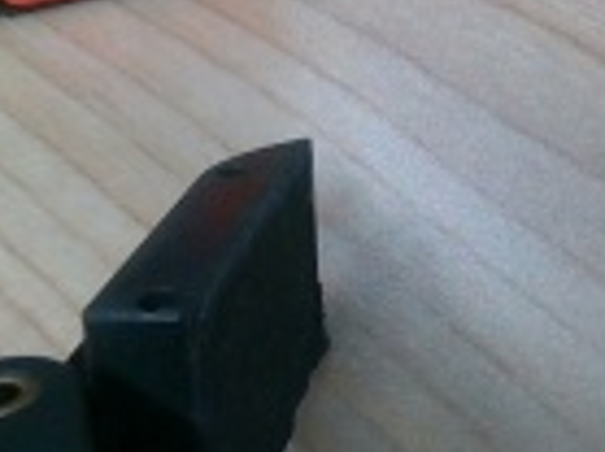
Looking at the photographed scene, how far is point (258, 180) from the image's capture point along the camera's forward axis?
8.5 centimetres

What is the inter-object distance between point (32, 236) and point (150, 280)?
0.055 meters

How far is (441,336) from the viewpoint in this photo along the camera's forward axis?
10.6cm

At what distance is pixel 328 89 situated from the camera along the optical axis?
12.4 centimetres

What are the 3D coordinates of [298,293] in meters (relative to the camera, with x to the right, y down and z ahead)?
(0.000, 0.006, 0.087)

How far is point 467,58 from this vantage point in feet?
0.400

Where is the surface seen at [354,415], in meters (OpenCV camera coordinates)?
(0.006, 0.020, 0.104)

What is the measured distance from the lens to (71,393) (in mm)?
67

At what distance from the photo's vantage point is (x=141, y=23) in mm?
134

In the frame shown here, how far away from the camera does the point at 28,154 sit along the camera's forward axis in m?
0.127

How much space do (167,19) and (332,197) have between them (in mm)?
37

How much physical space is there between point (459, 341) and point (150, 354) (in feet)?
0.157

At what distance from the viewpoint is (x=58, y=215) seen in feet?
0.401

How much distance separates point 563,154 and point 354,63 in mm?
31

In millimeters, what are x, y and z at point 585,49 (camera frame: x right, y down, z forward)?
(37, -23, 120)

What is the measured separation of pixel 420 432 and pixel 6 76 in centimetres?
7.3

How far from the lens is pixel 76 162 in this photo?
125 mm
